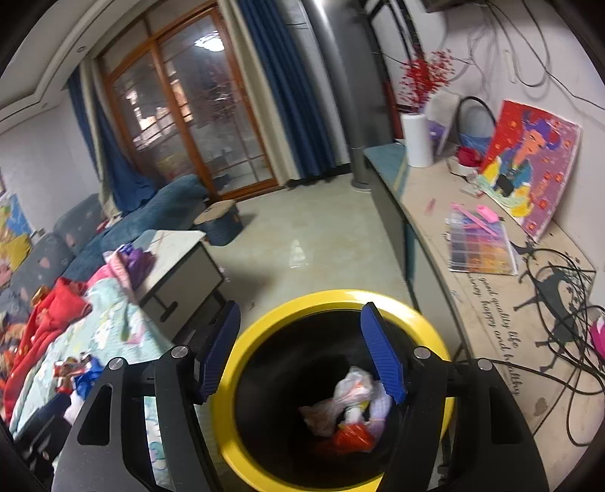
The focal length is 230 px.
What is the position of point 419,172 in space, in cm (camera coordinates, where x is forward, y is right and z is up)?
(69.9, 41.1, 26.5)

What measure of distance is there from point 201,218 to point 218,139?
1.07 metres

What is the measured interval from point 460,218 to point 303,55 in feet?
5.92

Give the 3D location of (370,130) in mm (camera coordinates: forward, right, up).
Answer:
(1415, 484, 820)

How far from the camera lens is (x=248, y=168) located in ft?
7.58

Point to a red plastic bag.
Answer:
(350, 435)

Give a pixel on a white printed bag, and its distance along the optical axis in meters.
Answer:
(350, 386), 0.345 meters

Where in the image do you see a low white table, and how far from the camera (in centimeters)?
[178, 261], 77.8 centimeters

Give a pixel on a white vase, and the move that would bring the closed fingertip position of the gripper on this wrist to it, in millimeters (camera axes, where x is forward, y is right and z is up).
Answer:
(416, 140), offset (545, 402, 412)

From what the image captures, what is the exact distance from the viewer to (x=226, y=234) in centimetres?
161.8

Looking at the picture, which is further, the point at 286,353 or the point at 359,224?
the point at 359,224

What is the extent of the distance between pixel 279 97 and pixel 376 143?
0.82 meters

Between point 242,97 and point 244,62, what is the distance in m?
0.47

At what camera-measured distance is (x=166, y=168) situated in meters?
2.31

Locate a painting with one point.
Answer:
[529,163]

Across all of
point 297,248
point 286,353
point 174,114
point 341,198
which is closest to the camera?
point 286,353

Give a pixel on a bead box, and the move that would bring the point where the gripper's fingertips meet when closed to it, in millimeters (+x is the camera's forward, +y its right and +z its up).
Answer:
(478, 246), offset (215, 336, 40)

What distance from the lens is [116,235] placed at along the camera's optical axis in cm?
155.1

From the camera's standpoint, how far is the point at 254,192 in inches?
90.26

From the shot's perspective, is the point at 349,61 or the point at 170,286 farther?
the point at 349,61

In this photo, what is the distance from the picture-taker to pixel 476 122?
1.758ft

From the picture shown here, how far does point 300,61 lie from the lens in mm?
1375

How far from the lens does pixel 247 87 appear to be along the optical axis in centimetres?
148.7
